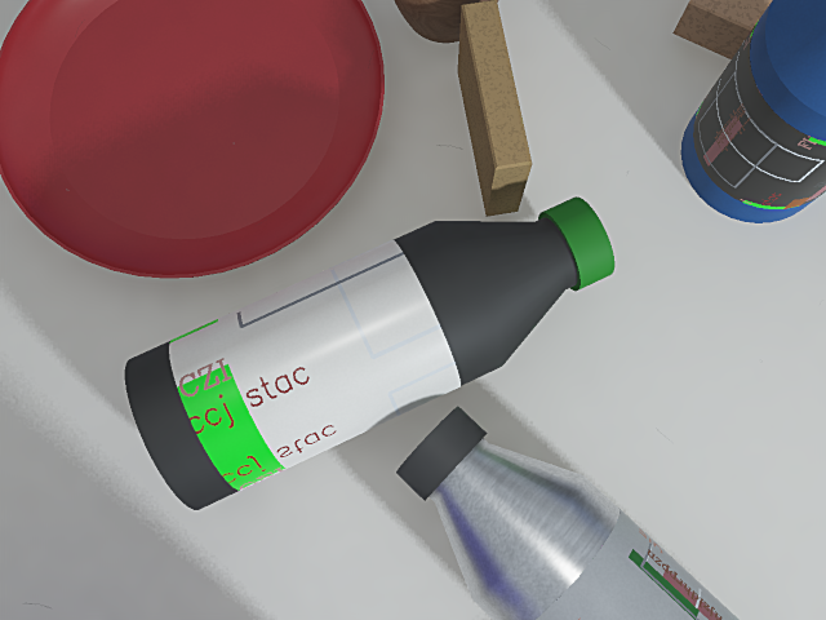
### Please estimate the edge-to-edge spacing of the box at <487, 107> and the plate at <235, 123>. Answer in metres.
0.030

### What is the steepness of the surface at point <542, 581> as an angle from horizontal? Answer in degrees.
17

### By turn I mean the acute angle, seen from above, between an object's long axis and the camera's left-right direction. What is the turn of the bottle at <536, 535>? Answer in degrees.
44

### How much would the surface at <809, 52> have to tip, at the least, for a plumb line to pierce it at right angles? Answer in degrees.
56

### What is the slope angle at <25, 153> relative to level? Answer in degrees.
25

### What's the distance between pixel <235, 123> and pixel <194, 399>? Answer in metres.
0.128

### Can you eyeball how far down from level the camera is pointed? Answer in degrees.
76

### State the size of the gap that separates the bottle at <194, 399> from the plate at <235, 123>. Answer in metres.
0.022

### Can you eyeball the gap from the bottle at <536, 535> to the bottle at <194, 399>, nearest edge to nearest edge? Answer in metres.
0.006

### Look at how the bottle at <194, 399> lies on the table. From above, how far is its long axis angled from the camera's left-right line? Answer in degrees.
25

